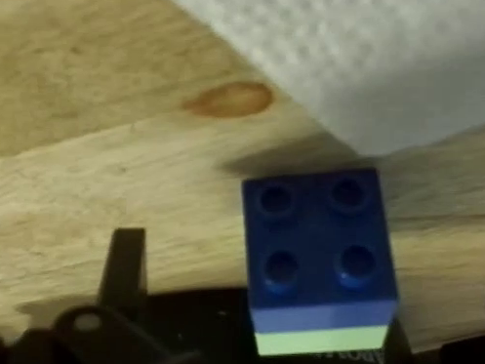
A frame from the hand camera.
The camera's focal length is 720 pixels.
<question>if the fingers only open to 5 cm, is the blue block at (316,229) narrow enough for them? (yes/no)</question>
<answer>Yes.</answer>
<question>The location of the pale yellow-green block at (360,337): how do I move the blue block at (316,229) there, using the camera's left/right, up/down and forward/back? Use cm.</question>
<answer>1.4 to the right; 2.8 down; 1.7 forward</answer>
